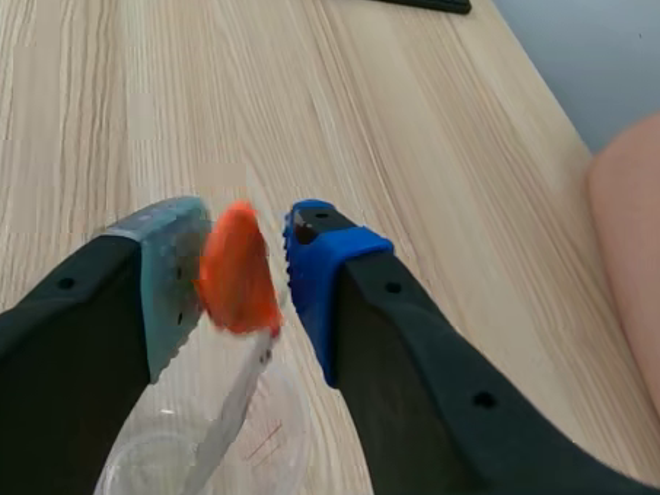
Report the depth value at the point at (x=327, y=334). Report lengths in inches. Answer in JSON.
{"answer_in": 4}
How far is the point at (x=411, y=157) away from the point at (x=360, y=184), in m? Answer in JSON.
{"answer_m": 0.06}
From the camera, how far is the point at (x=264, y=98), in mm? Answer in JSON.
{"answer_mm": 421}
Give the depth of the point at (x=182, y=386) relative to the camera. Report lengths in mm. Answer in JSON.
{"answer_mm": 288}
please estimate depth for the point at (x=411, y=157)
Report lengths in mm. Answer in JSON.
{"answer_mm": 435}
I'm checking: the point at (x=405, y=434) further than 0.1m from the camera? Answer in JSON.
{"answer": false}
